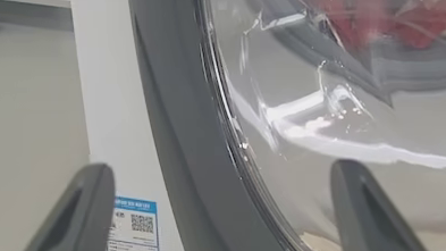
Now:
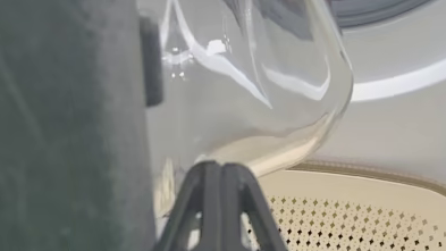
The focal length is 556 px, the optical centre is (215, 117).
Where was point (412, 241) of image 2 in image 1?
out of view
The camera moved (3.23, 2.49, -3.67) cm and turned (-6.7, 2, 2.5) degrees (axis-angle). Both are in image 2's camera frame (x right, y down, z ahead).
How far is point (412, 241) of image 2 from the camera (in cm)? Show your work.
In image 1: out of view, so can't triangulate
Estimated depth: about 60.5 cm
